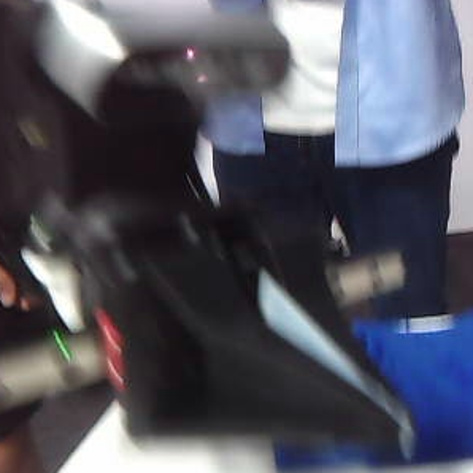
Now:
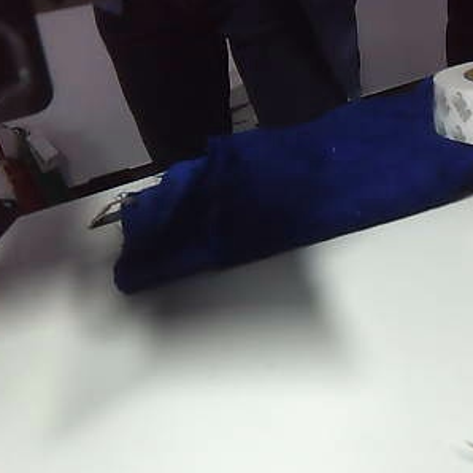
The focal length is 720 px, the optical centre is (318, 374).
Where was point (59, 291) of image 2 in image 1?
[214, 451]
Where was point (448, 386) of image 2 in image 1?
out of view
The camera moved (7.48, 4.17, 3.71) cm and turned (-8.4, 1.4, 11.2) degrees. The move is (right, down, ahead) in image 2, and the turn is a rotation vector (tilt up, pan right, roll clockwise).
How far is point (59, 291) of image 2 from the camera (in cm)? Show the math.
Same point in image 1: (214, 451)
Lens distortion: small
With the camera's turn undone = (214, 451) rotated by (8.4, -1.4, -11.2) degrees = (203, 366)
Parallax in x = 203 - 59 = 144 px
Pixels from centre = 203 - 318 = -115 px
Depth = (focal length * move right - pixels from centre * move ahead) / parallax = (720 * 7.48 - (-115) * 3.71) / 144 = (5385.6 - (-426.65)) / 144 = 5812.25 / 144 = 40.4 cm
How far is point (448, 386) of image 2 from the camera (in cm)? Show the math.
Same point in image 1: out of view, so can't triangulate
Depth by eye ~ 23.6 cm
